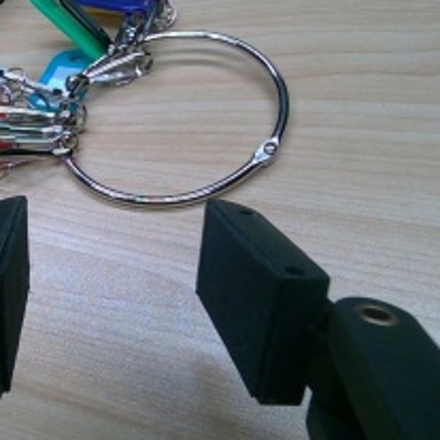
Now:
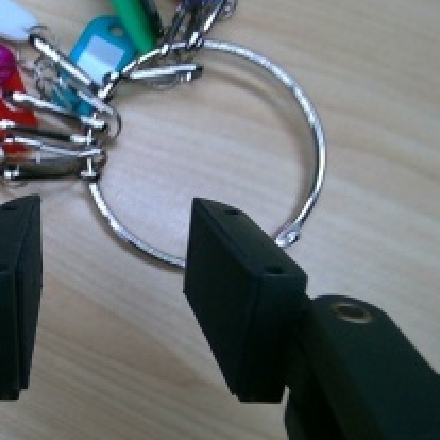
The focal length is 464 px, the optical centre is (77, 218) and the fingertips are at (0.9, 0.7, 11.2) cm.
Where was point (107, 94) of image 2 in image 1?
[70, 93]
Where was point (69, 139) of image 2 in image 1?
[40, 131]
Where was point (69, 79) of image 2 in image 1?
[34, 91]
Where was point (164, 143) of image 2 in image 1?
[132, 120]
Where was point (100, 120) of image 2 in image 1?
[67, 110]
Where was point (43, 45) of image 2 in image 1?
[10, 73]
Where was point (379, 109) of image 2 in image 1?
[334, 42]
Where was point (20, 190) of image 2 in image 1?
[6, 185]
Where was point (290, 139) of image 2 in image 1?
[252, 85]
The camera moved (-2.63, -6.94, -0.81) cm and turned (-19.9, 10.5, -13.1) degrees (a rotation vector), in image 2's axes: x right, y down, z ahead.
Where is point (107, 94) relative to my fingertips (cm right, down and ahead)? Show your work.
Same point in image 1: (70, 93)
Lens distortion: small
Corrected for the turn = (70, 93) rotated by (19.9, -10.5, 13.1) degrees = (30, -118)
Parallax in y = -118 − 94 = -212 px
Pixels from centre = -118 − 218 = -336 px
Depth = (focal length × move down − pixels from centre × move ahead) ÷ parallax = (464 × (-6.94) − (-336) × (-0.81)) ÷ (-212) = (-3220.16 − 272.16) ÷ (-212) = -3492.32 ÷ (-212) = 16.5 cm
Right of the camera = (x − centre x) × depth ÷ focal length = (107 − 77) × 16.5 ÷ 464 = 1.1 cm
Down from the camera = (y − centre y) × depth ÷ focal length = (94 − 218) × 16.5 ÷ 464 = -4.4 cm
From the fingertips = (right, down, depth) − fingertips = (1.1, -4.4, 16.5) − (0.9, 0.7, 11.2) = (0.2, -5.1, 5.3) cm
Between the fingers? no
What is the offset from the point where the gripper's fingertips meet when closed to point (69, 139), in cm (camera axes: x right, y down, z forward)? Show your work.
Same point in image 1: (40, 131)
Lens distortion: small
Corrected for the turn = (40, 131) rotated by (19.9, -10.5, 13.1) degrees = (-14, -79)
Parallax in y = -79 − 139 = -218 px
Pixels from centre = -79 − 218 = -297 px
Depth = (focal length × move down − pixels from centre × move ahead) ÷ parallax = (464 × (-6.94) − (-297) × (-0.81)) ÷ (-218) = (-3220.16 − 240.57) ÷ (-218) = -3460.73 ÷ (-218) = 15.9 cm
Right of the camera = (x − centre x) × depth ÷ focal length = (69 − 77) × 15.9 ÷ 464 = -0.3 cm
Down from the camera = (y − centre y) × depth ÷ focal length = (139 − 218) × 15.9 ÷ 464 = -2.7 cm
From the fingertips = (right, down, depth) − fingertips = (-0.3, -2.7, 15.9) − (0.9, 0.7, 11.2) = (-1.2, -3.4, 4.7) cm
Between the fingers? no
